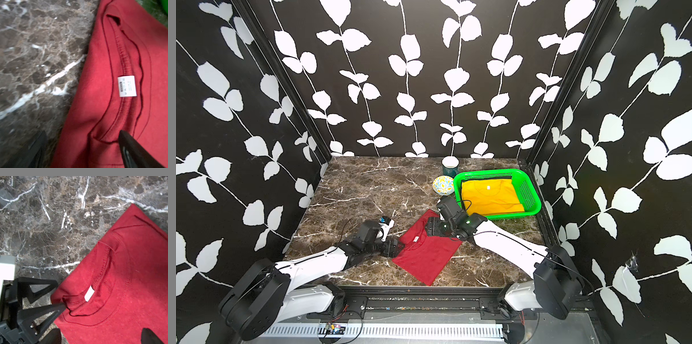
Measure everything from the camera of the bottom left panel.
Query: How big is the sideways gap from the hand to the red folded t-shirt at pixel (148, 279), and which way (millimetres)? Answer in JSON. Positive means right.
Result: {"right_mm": 78}
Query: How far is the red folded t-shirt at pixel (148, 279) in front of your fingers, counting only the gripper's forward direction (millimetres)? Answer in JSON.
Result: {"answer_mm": 93}
